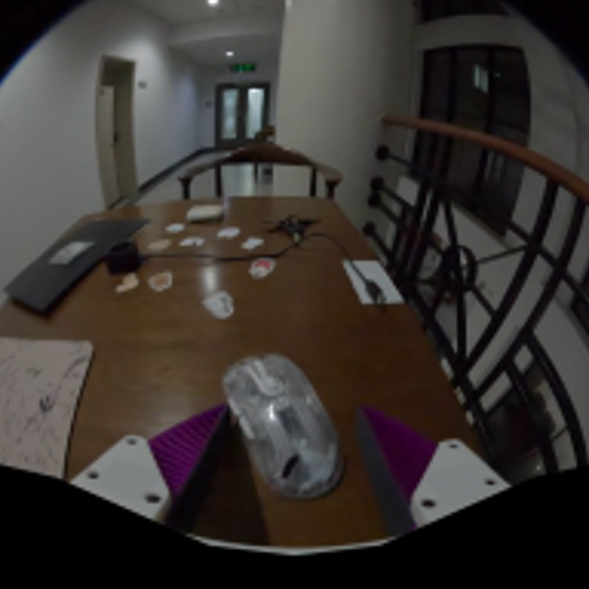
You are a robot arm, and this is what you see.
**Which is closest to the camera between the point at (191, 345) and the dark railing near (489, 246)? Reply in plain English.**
From the camera's viewpoint, the closer of the point at (191, 345) and the dark railing near (489, 246) is the point at (191, 345).

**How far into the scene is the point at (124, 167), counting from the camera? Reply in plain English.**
From where the picture was taken, the point at (124, 167) is about 280.9 cm away.

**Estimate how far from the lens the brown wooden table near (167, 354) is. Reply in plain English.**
From the viewpoint of this photo, the brown wooden table near (167, 354) is 23.8 cm away.

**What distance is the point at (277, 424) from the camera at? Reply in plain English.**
Seen from the camera, the point at (277, 424) lies at a depth of 16.2 cm.

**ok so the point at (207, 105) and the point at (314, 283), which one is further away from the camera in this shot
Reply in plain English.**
Of the two, the point at (207, 105) and the point at (314, 283), the farther is the point at (207, 105).

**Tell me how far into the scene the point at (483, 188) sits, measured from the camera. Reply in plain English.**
The distance between the lens and the point at (483, 188) is 336.4 cm.

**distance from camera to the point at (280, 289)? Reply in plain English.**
The depth of the point at (280, 289) is 33.4 cm.

